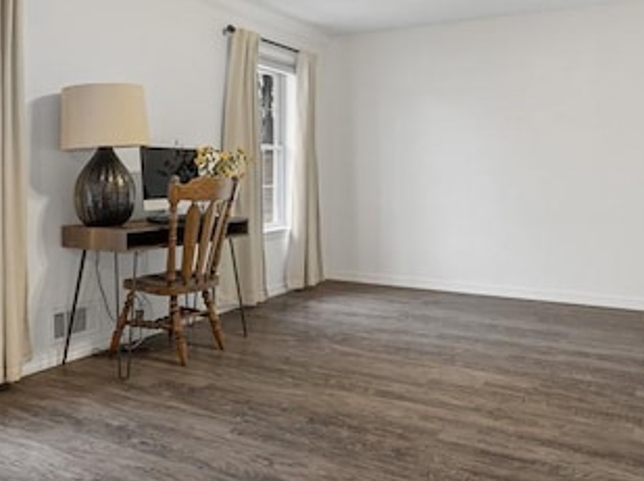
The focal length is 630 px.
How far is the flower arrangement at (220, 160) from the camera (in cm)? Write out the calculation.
Edge pixels: (194, 161), (248, 163)
Physical size ≈ 36.6 cm
Apparent size = √((248 − 194)² + (163 − 161)²) = 54 px
Depth = focal length × physical size / apparent size = 630 × 36.6 / 54 = 427.0 cm
